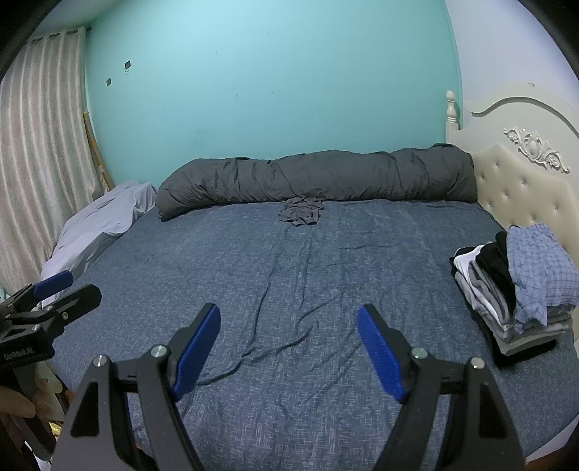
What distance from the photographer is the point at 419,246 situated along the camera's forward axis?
682mm

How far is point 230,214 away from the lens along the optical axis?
1.032 m

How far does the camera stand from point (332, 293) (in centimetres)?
58.9

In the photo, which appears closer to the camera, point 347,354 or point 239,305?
point 347,354

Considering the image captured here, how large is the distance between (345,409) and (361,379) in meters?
0.076

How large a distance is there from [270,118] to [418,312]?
123.4cm

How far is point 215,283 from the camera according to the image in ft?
2.194

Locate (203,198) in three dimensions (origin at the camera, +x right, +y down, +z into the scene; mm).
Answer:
(-448, -272, 1084)

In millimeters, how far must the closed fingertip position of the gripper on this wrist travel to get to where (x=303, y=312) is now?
439

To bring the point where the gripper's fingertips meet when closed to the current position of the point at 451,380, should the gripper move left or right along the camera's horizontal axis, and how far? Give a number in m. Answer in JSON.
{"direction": "right", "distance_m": 0.062}

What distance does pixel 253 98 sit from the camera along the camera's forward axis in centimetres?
109.3

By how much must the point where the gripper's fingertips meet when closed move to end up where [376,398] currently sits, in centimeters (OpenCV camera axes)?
(16.7, 25.0, 20.9)

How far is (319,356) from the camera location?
17.74 inches

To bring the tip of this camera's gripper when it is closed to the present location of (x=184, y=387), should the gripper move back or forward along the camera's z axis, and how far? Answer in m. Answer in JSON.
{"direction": "back", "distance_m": 0.063}

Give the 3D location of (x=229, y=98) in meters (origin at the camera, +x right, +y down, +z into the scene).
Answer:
(-0.371, -0.932, 1.101)

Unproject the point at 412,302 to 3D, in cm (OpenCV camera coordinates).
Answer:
(32.5, 13.8, 51.4)

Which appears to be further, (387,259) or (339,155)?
(339,155)

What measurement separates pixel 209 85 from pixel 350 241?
1.269 meters

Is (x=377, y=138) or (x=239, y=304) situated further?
(x=377, y=138)

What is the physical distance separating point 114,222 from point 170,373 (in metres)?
1.454

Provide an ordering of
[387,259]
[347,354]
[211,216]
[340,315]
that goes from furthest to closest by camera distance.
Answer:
1. [211,216]
2. [387,259]
3. [340,315]
4. [347,354]

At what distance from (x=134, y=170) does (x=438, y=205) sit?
213.5 centimetres

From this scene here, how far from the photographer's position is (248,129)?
3.968ft

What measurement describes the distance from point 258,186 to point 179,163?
78.7cm

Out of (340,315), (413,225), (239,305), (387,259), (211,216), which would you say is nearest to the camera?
(340,315)

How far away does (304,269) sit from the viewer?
2.244ft

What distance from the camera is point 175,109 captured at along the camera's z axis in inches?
45.58
